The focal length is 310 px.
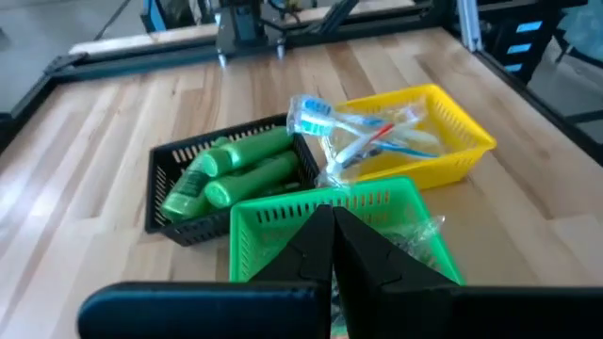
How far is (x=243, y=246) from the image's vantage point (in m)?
0.240

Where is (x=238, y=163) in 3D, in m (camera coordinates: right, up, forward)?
(-0.058, 0.008, 0.274)

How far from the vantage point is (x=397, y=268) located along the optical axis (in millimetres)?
63

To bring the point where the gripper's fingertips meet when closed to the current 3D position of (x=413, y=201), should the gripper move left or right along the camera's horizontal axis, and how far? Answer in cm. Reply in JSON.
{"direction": "right", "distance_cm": 7.9}

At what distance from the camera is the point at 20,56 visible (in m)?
2.942

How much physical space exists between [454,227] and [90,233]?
1.215ft

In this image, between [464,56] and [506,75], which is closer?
[506,75]

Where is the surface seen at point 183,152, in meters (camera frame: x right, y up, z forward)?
(-0.130, 0.022, 0.330)

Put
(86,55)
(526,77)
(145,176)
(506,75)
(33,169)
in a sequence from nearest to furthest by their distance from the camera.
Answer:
(145,176) → (33,169) → (506,75) → (86,55) → (526,77)

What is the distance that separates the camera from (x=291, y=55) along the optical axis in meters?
0.559

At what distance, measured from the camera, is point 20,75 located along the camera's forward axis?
2.668 meters

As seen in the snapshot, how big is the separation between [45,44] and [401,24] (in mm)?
3904

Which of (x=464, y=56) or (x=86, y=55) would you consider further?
(x=86, y=55)

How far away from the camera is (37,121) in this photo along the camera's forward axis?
0.482 metres

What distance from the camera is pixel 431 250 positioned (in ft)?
0.699

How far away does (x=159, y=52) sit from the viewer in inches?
23.37

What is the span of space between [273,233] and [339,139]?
0.104m

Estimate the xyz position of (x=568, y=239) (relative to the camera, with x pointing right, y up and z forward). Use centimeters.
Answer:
(23.4, -5.9, 26.7)

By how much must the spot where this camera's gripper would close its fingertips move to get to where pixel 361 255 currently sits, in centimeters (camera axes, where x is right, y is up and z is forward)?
(0.3, 0.0, -3.9)

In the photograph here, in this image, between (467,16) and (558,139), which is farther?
(467,16)

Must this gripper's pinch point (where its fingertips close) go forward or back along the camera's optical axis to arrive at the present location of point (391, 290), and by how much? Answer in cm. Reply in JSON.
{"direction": "back", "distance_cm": 5.5}

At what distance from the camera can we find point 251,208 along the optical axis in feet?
0.839

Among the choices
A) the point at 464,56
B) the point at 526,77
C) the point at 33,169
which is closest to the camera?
the point at 33,169

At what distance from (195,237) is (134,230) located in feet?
0.273

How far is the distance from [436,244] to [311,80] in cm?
35.0

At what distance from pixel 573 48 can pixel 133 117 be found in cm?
258.2

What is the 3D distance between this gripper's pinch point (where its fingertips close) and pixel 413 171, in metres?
0.187
